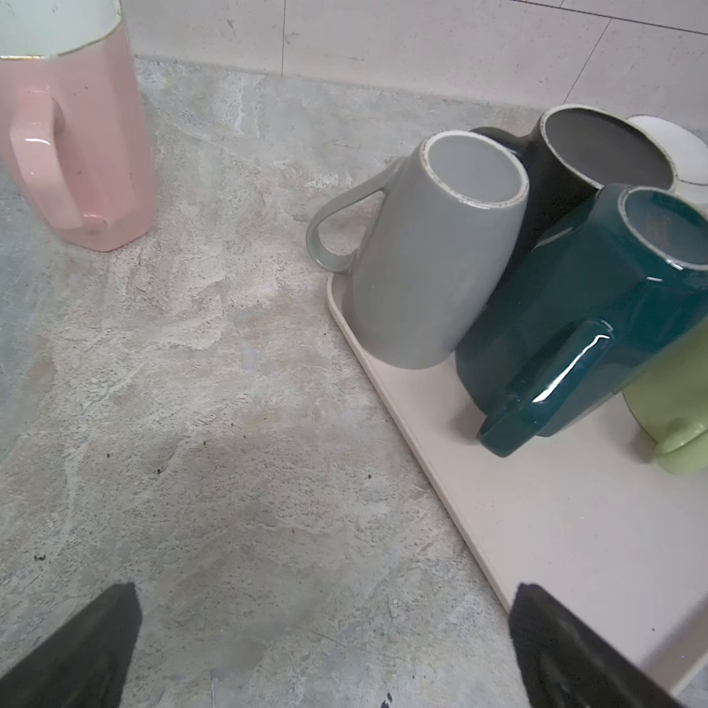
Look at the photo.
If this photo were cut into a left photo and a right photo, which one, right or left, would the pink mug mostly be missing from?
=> Right.
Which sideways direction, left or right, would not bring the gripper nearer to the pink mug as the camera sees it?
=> Right.
